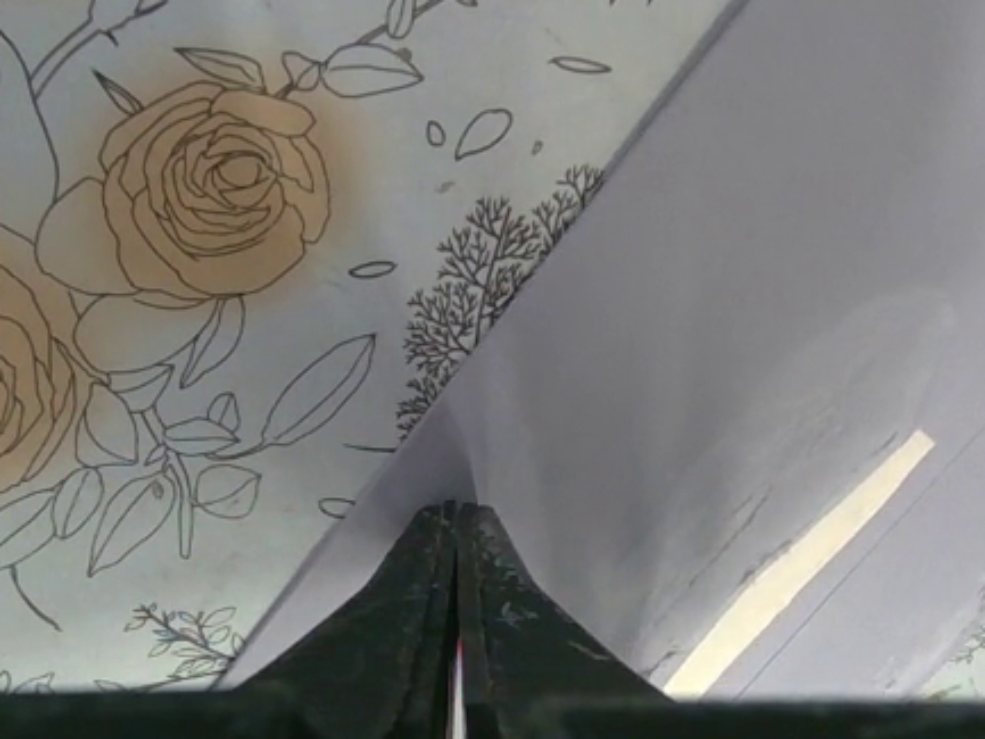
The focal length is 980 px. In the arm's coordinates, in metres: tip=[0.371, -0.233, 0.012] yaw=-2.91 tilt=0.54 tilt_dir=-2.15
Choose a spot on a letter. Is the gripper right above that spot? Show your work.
Letter: at (806, 560)
Spot straight below the gripper: (447, 512)
Offset right in the image: about 0.076 m
Offset up in the image: about -0.032 m
Image right, in the arm's axes = (cos(yaw), sin(yaw)) = (cos(-2.91), sin(-2.91)) = (-0.973, -0.230)
Image up, in the arm's axes = (-sin(yaw), cos(yaw)) = (0.230, -0.973)
Move = offset right * image right + offset up * image up = 0.076 * (-0.973, -0.230) + (-0.032) * (0.230, -0.973) = (-0.081, 0.014) m
Goal = tip + move = (0.371, -0.233) + (-0.081, 0.014) = (0.290, -0.219) m
Length of the move = sqrt((-0.081)^2 + 0.014^2) = 0.082 m
Lined up (within 0.02 m)? 0.082 >= 0.02, so no
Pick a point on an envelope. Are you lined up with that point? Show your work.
Envelope: at (865, 185)
Spot straight below the gripper: (447, 512)
Offset right in the image: about 0.069 m
Offset up in the image: about 0.044 m
Image right, in the arm's axes = (cos(yaw), sin(yaw)) = (cos(-2.91), sin(-2.91)) = (-0.973, -0.230)
Image up, in the arm's axes = (-sin(yaw), cos(yaw)) = (0.230, -0.973)
Move = offset right * image right + offset up * image up = 0.069 * (-0.973, -0.230) + 0.044 * (0.230, -0.973) = (-0.057, -0.059) m
Goal = tip + move = (0.371, -0.233) + (-0.057, -0.059) = (0.314, -0.292) m
Length of the move = sqrt((-0.057)^2 + (-0.059)^2) = 0.082 m
Lined up (within 0.02 m)? 0.082 >= 0.02, so no
